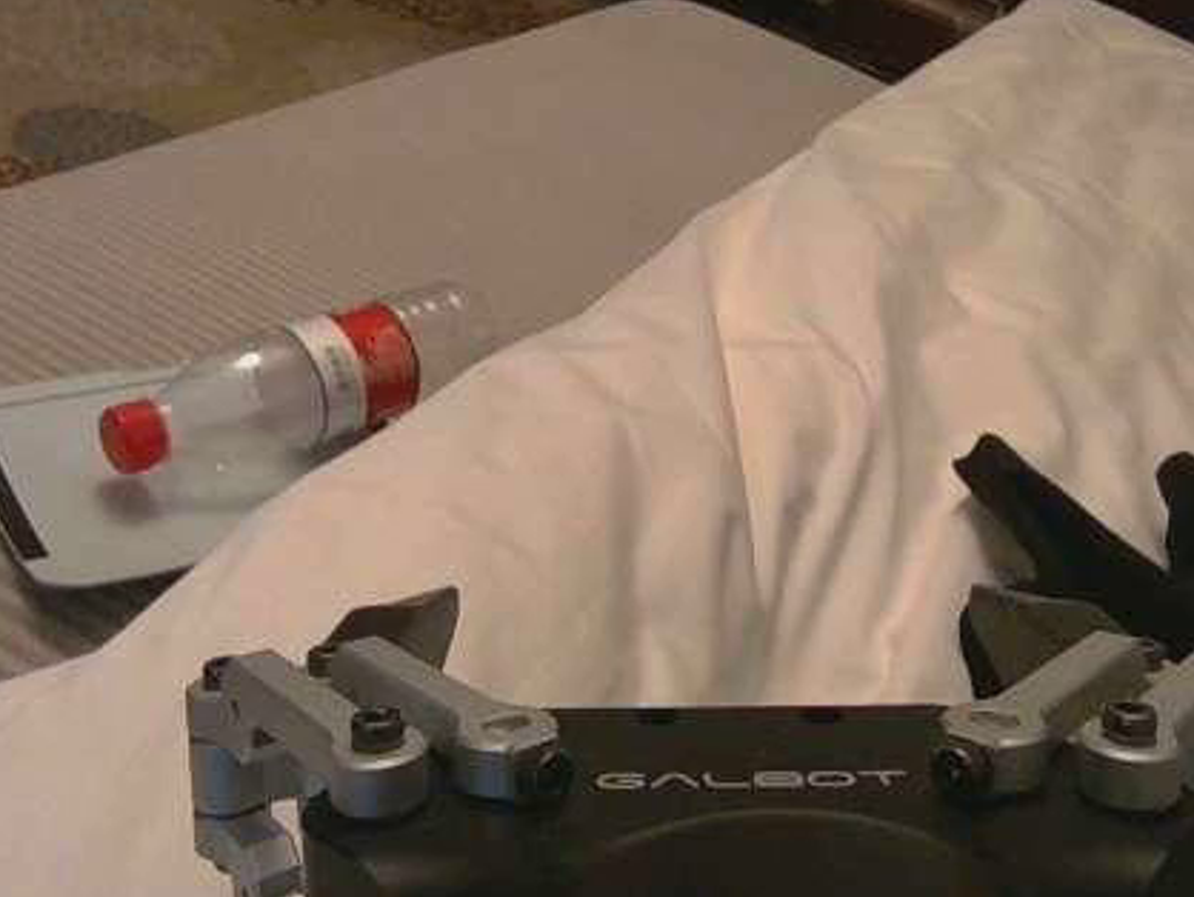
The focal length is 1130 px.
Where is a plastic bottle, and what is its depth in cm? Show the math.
Pixel: (241, 421)
Opposite edges: (122, 473), (487, 316)
Size in the image = sqrt((487 - 122)^2 + (473 - 316)^2) = 397 px
Real size ≈ 20.6 cm
Depth = focal length * real size / size in the image = 1130 * 20.6 / 397 = 58.6 cm
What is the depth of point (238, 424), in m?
0.540
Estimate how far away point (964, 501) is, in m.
0.421
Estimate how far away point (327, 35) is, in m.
2.250
